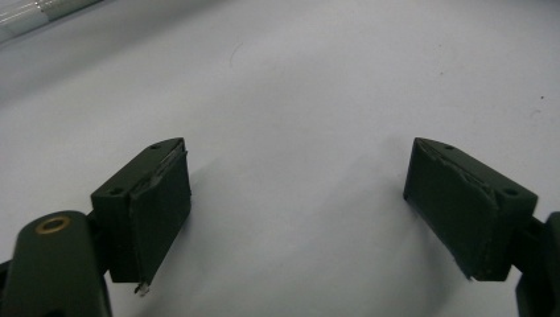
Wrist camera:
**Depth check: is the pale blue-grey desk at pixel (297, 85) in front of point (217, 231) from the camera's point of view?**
Nope.

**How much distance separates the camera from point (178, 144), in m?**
About 0.086 metres.

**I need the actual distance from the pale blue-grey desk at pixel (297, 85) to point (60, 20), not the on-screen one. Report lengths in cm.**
About 12.4 centimetres.

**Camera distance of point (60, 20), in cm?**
About 14.2 centimetres.

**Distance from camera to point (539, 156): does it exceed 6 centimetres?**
Yep.

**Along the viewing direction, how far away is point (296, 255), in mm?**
About 95 millimetres.

